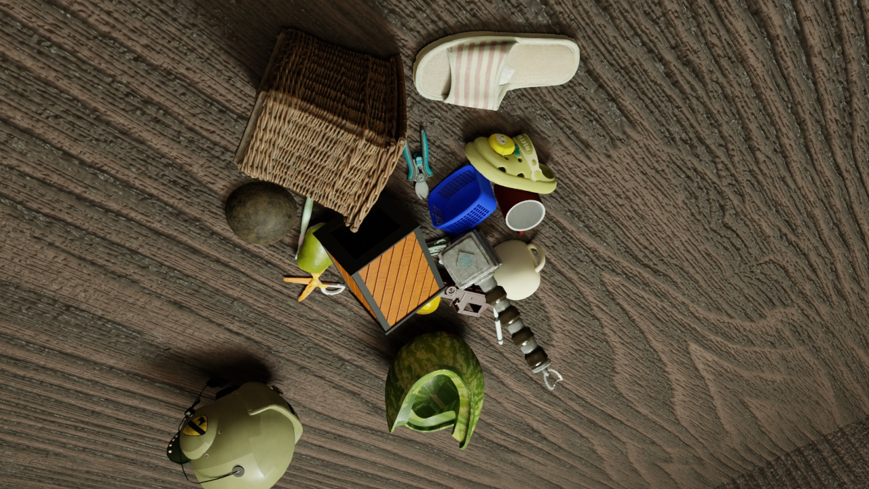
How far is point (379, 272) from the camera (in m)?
1.030
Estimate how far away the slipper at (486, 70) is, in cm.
95.4
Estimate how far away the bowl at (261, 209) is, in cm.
106.5
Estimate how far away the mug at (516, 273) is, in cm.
125.4
